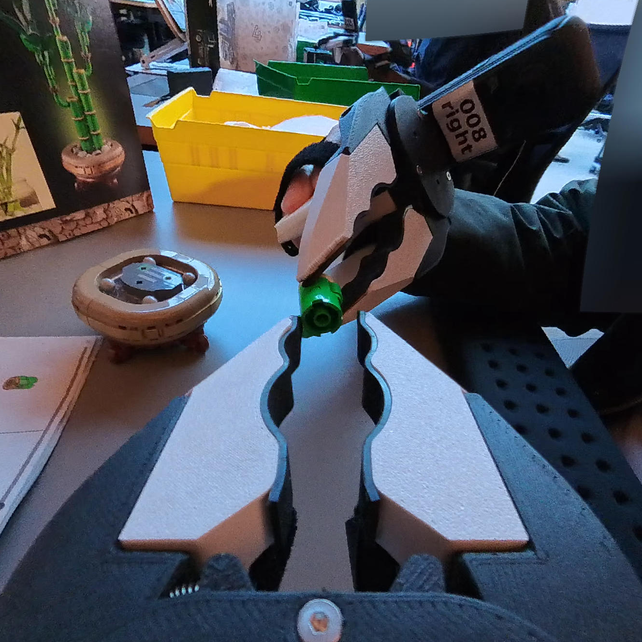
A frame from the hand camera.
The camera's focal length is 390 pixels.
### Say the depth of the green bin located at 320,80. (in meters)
About 0.734 m from the camera.

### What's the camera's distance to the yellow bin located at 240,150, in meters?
Close to 0.503 m.

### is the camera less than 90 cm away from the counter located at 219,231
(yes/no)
yes

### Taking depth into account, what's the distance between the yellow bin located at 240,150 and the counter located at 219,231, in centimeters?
My estimate is 10.2 cm.

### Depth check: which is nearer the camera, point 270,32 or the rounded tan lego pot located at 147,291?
It's the rounded tan lego pot located at 147,291.

